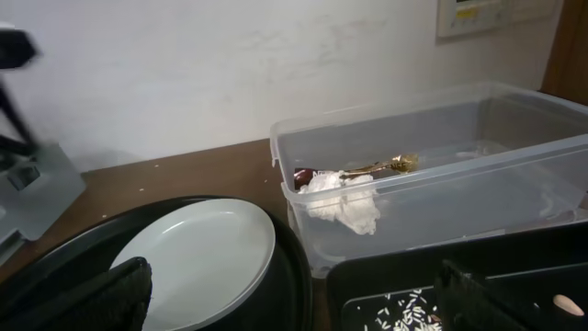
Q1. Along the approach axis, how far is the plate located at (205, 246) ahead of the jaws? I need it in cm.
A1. 21.3

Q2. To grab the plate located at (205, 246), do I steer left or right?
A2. left

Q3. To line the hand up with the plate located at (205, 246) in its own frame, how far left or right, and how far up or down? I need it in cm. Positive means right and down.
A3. -10.5, 16.9

